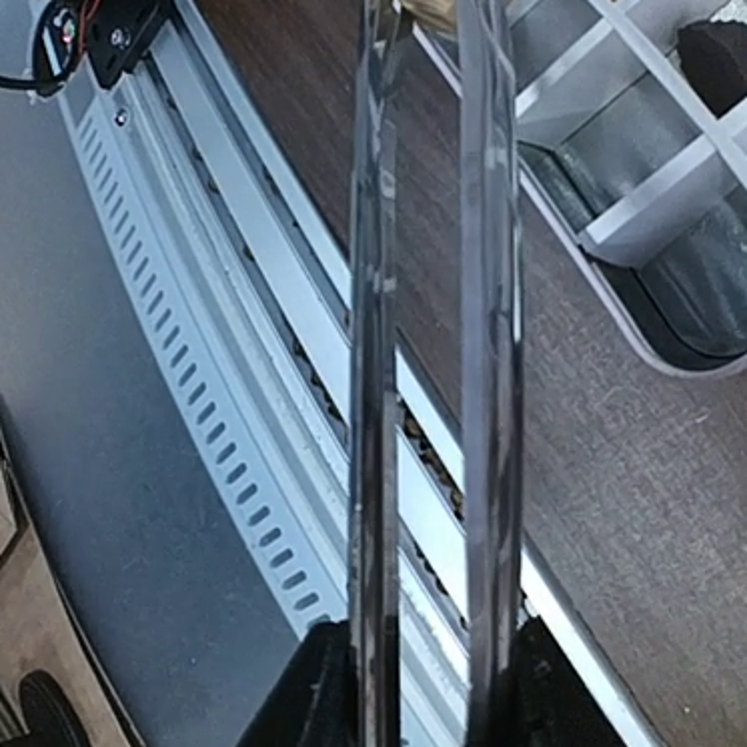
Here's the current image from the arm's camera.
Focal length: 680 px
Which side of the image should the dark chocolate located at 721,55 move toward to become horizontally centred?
left
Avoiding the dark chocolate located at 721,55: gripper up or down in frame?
down
